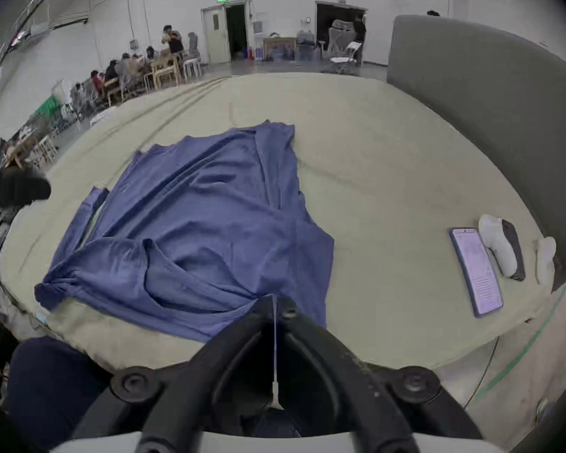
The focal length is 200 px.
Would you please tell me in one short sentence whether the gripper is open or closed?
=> The gripper is closed or very nearly closed.
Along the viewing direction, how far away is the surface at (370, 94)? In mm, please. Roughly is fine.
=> 753 mm
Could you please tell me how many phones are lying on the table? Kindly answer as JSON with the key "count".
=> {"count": 1}
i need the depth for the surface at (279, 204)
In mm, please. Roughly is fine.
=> 323 mm
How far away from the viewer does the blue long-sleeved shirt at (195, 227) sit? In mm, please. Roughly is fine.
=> 298 mm
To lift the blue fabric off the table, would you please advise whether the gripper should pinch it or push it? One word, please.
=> Pinch
